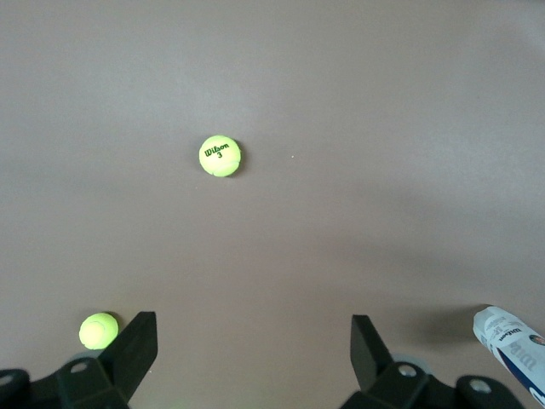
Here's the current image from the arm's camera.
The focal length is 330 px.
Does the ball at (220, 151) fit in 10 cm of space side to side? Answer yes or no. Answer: yes
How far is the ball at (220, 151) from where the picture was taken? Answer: The camera is 532 mm from the ball at (220, 151).
